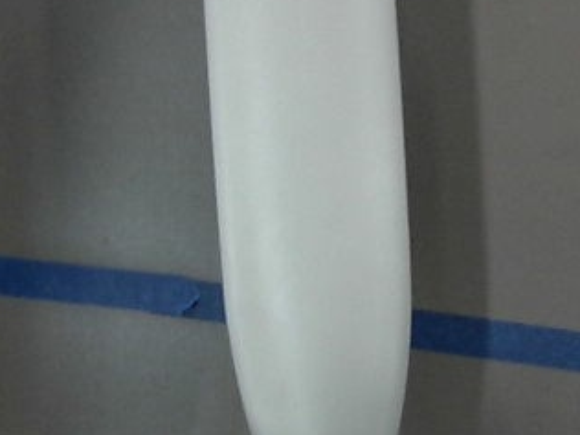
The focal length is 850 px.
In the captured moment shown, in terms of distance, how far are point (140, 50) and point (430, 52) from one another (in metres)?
0.08

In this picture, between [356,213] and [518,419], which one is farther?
[518,419]

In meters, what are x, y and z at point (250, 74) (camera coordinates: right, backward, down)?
(-0.008, -0.174, -0.029)

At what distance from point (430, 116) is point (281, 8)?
0.06m

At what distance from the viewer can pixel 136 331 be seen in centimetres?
22.7

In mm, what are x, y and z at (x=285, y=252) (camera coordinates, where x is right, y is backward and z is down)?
(-1, -172, 7)

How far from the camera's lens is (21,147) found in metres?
0.23

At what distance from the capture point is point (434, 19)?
22.1 centimetres

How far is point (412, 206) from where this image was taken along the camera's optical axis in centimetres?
22.0

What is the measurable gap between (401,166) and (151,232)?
0.08 meters

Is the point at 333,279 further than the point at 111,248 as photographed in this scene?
No

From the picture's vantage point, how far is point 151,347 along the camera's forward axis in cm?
22.7

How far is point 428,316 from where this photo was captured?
0.22 metres

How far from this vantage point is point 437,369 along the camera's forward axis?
0.22 metres

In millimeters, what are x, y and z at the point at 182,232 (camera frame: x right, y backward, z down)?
(-28, -227, 4)

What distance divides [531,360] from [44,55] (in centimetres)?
15.1

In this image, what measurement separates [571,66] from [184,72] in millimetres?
102

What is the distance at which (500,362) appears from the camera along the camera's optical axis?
0.710 ft

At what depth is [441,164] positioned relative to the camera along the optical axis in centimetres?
22.0
